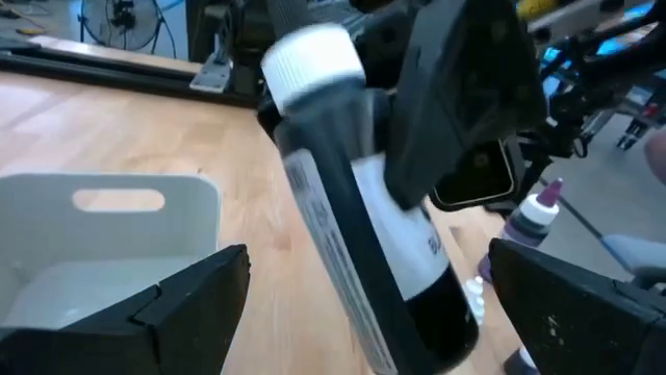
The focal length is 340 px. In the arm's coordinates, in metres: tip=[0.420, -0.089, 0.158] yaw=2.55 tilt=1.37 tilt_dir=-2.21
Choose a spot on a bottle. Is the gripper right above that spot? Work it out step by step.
Bottle: pixel (389, 270)
Spot straight below the gripper: (366, 250)
Offset right in the image ≈ 0.002 m
Offset up in the image ≈ -0.018 m
Image right, in the arm's axes = (cos(yaw), sin(yaw)) = (cos(2.55), sin(2.55)) = (-0.830, 0.558)
Image up, in the arm's axes = (-sin(yaw), cos(yaw)) = (-0.558, -0.830)
Move = offset right × image right + offset up × image up = 0.002 × (-0.830, 0.558) + (-0.018) × (-0.558, -0.830) = (0.008, 0.016) m
Goal = tip + move = (0.420, -0.089) + (0.008, 0.016) = (0.428, -0.073) m
Length of the move = √(0.008² + 0.016²) = 0.018 m
Lined up (within 0.02 m)? 0.018 < 0.02, so yes
